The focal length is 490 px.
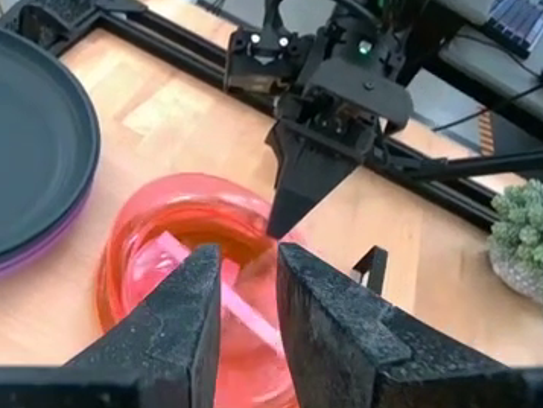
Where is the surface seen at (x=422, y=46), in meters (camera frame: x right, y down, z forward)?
(0.270, -0.287, 0.924)

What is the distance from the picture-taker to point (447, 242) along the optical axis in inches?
27.50

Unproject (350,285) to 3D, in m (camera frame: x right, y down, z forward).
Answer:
(0.013, 0.013, 0.084)

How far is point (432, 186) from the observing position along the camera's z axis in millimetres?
737

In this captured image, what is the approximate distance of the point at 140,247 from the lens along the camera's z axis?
314 millimetres

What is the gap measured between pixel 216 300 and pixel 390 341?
2.9 centimetres

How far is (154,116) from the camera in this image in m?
0.619

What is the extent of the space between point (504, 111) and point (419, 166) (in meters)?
0.319

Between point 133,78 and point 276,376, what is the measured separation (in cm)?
48.3

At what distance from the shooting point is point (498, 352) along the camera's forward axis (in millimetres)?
613

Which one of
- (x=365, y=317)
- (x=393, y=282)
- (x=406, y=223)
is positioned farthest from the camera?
(x=406, y=223)

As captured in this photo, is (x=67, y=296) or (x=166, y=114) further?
(x=166, y=114)

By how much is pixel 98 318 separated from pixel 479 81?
2.782 ft

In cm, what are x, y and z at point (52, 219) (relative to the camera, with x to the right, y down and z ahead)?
(-12.2, 0.9, 26.3)

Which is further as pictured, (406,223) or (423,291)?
(406,223)

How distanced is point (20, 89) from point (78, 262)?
0.127 m

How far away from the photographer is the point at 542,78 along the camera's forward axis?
0.986 m

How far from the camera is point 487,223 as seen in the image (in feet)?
2.429

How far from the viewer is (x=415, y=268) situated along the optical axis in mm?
644

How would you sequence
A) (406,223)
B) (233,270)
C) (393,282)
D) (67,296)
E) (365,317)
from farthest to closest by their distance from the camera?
(406,223) → (393,282) → (233,270) → (67,296) → (365,317)

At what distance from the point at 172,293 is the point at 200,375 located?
0.016m

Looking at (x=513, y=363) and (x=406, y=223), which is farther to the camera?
(x=406, y=223)

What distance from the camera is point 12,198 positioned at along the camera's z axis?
0.907 feet
